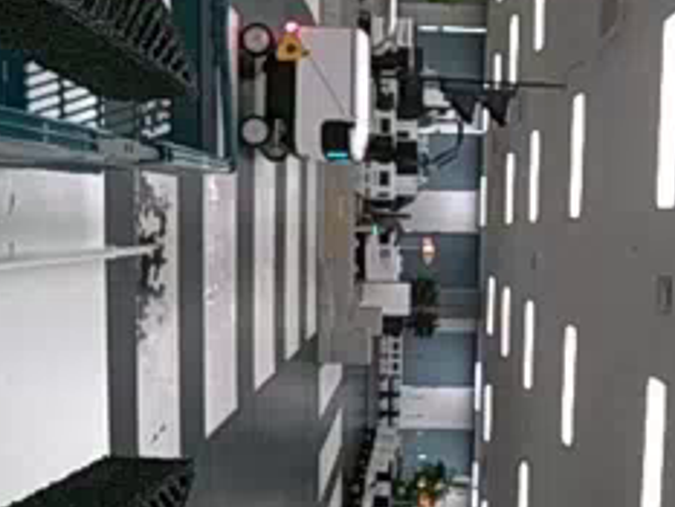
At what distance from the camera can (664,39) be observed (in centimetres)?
400.7

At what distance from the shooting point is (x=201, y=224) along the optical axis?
312.8cm

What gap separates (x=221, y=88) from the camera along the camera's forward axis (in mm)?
477

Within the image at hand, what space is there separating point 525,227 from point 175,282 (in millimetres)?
6993

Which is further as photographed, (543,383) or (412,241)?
(412,241)

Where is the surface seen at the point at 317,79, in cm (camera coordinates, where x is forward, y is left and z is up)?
(365.8, 10.0, 98.5)

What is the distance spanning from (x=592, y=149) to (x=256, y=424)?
3.900 m

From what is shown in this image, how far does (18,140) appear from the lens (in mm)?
240

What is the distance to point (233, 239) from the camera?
11.991 feet

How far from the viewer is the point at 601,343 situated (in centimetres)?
527.2

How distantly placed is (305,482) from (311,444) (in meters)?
0.411

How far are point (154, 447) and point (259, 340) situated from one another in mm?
1664

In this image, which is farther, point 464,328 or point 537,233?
point 464,328

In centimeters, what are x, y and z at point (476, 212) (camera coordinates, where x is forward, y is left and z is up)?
(1307.8, -296.0, 85.7)

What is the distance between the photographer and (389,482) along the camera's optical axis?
9779 mm

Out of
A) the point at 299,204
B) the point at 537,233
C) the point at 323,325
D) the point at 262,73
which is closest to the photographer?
the point at 262,73

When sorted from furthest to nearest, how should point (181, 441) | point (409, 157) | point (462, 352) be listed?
point (462, 352) → point (409, 157) → point (181, 441)

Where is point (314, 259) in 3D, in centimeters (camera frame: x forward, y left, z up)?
(632.5, 20.4, -6.3)

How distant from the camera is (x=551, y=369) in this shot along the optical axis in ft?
23.028

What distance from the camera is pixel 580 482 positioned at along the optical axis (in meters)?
5.715

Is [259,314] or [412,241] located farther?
[412,241]

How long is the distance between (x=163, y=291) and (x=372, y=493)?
754.5 cm

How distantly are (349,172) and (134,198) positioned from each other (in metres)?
5.222
